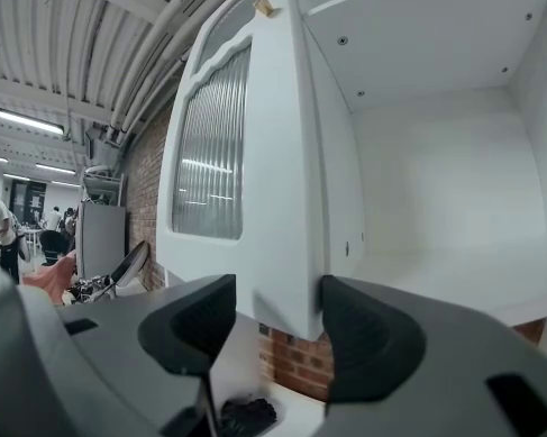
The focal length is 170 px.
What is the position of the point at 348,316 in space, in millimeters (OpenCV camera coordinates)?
(35, 47, 73)

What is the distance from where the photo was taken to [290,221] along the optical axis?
0.340ft

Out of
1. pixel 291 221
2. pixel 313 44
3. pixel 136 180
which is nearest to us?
pixel 291 221

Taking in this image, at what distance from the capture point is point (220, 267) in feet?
0.446

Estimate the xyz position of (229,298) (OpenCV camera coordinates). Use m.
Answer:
(-0.025, 0.047, 0.095)

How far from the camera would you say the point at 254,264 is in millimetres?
117

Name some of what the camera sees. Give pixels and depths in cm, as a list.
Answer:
- door (251,134): 12.4 cm

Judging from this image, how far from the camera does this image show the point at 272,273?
0.363 feet

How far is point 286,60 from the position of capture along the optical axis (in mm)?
110

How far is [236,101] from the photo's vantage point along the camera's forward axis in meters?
0.163

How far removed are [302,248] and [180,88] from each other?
40.8cm

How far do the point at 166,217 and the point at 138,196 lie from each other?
1.808 m

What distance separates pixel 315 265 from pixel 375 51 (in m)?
0.308

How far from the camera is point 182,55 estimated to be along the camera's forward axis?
0.826 meters

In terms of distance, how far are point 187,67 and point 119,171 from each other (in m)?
3.769

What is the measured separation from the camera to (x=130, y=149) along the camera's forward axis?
86.69 inches

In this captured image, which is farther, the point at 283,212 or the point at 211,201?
the point at 211,201

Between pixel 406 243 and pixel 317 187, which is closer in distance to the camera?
pixel 317 187
